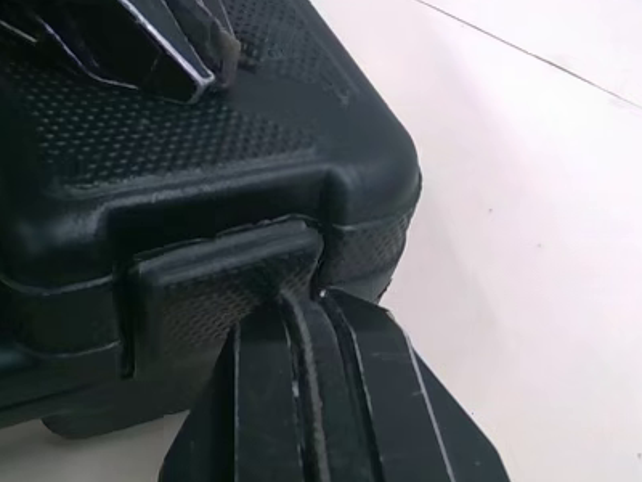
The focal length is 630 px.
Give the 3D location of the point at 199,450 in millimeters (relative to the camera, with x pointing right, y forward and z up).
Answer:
(-13, 63, -22)

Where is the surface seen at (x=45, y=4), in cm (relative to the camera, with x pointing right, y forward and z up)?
(-3.8, 8.7, 3.3)

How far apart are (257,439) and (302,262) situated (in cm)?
3.8

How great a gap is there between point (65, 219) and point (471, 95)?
19.3cm

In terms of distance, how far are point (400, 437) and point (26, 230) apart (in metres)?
0.051

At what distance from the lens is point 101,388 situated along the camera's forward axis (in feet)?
0.301

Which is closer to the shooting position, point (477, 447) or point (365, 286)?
point (477, 447)

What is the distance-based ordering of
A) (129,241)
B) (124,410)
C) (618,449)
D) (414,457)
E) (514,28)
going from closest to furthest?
(414,457)
(129,241)
(124,410)
(618,449)
(514,28)

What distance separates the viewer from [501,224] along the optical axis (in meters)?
0.188

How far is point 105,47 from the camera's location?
0.296 feet

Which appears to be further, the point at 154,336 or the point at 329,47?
the point at 329,47

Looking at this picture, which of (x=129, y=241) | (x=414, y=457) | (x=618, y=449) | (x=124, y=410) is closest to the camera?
(x=414, y=457)

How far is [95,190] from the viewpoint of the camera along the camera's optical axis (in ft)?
0.261

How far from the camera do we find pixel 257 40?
0.111m

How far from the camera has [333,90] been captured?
10.6cm

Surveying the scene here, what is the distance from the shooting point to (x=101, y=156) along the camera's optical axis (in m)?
0.083

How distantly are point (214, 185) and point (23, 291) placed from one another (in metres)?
0.028

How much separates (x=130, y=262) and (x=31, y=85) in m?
0.031

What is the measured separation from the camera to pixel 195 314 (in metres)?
0.089

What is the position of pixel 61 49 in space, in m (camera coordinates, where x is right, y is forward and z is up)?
(-0.038, 0.091, 0.028)

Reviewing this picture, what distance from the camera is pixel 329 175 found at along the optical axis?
0.305 feet

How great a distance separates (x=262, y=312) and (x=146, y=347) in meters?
0.018

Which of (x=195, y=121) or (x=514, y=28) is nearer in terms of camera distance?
(x=195, y=121)
